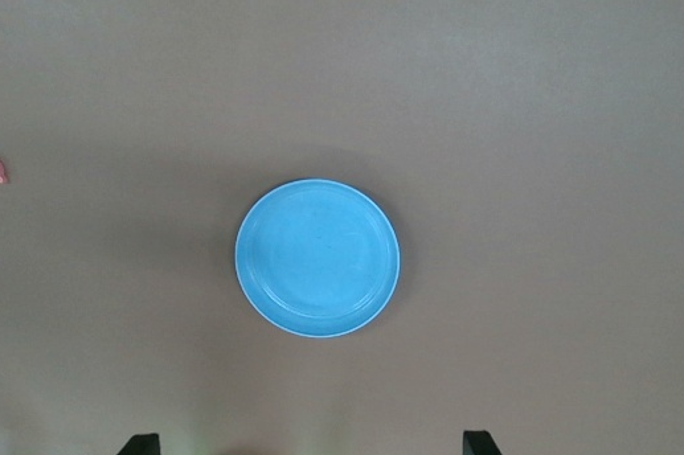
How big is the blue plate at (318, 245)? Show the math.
Physical span ≈ 19.7 cm
Edge pixels: (236, 257), (398, 257)
Span in the image = 398 - 236 = 162 px
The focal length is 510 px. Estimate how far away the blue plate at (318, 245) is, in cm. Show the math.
Distance from the camera = focal length * physical span / span in the image = 510 * 19.7 / 162 = 62.0 cm
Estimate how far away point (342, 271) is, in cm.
63.8
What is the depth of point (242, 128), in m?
0.600
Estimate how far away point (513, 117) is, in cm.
57.9
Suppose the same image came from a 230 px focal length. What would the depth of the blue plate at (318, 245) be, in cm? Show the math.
Distance from the camera = focal length * physical span / span in the image = 230 * 19.7 / 162 = 28.0 cm
